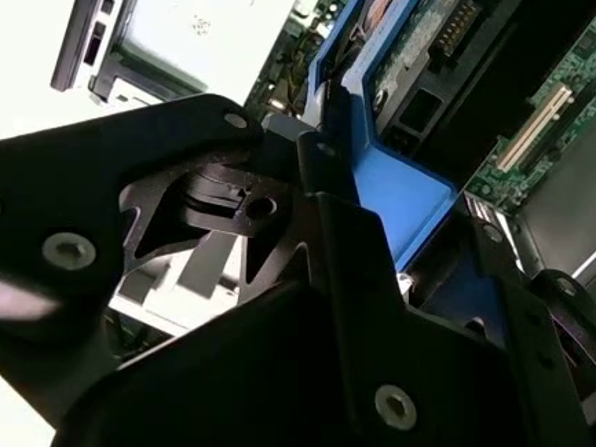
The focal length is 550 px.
Q1. What's the camera's distance to pixel (175,83)?
A1. Around 31.3 cm.

Q2. What distance is there between pixel (40,334) and pixel (285,105)?
A2. Around 37.4 cm.

Q3. What's the z-distance of pixel (218,395) from the camera?
A3. Around 6.7 cm.

